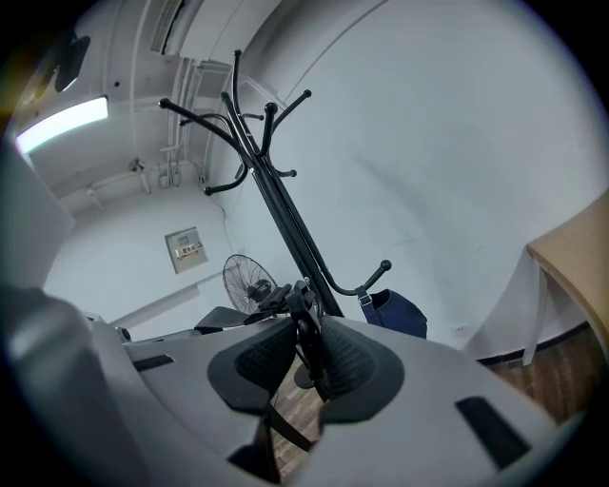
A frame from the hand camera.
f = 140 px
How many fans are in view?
One
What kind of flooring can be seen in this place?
Brown wood-look flooring
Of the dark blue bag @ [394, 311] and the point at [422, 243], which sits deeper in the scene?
point at [422, 243]
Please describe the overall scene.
A fisheye view shows a room with white walls, with a black coat stand rising in the middle and a dark blue item hanging from its low hook. A fan stands behind it, a wooden-topped table is at the right, and a bright light is on the ceiling at the left. Grey and black parts of the gripper fill the lower part of the view.
